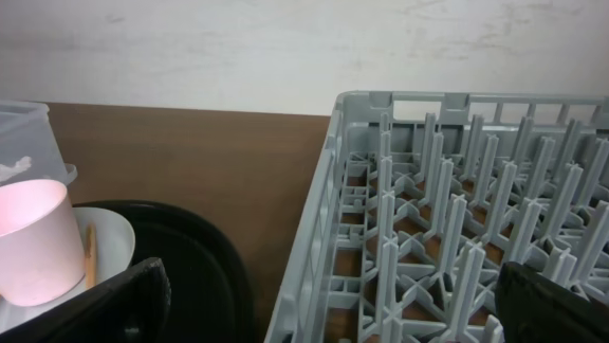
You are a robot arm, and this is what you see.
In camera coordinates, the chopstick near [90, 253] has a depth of 32 centimeters.
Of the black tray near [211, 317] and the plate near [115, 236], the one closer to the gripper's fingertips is the black tray.
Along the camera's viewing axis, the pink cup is 25 centimeters out.
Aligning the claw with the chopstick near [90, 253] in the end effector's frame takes 22 centimeters to the left and 15 centimeters down.
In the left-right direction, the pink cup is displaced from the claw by 22 centimeters to the left.
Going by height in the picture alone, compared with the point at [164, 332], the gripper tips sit higher.
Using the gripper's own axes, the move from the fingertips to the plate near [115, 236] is 22 centimeters to the left, 15 centimeters down and 20 centimeters forward.
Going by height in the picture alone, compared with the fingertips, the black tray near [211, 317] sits lower.
